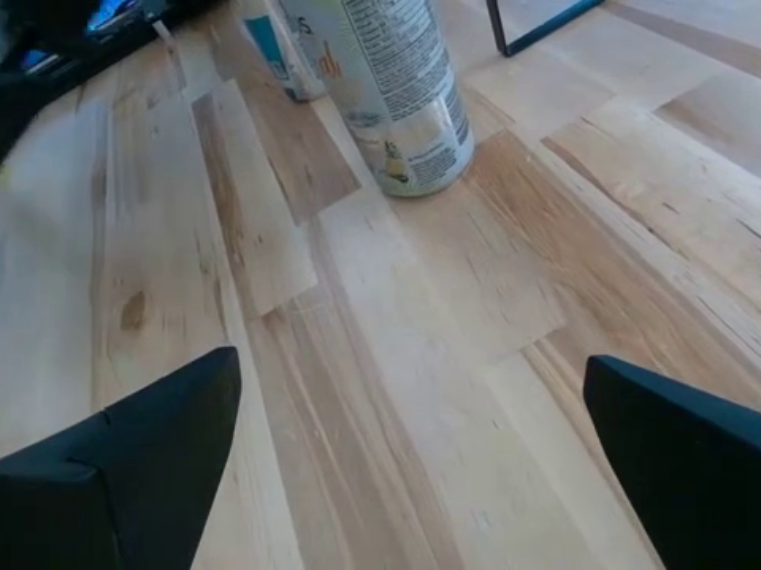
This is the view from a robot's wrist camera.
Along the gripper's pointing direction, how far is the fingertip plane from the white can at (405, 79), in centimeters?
Approx. 13.7 cm.
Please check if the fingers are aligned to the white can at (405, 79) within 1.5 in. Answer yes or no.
No.
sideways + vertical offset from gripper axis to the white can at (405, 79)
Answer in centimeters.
0.2 cm right, 6.1 cm up.
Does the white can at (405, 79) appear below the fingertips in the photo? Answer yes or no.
No.
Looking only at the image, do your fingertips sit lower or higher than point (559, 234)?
Lower.
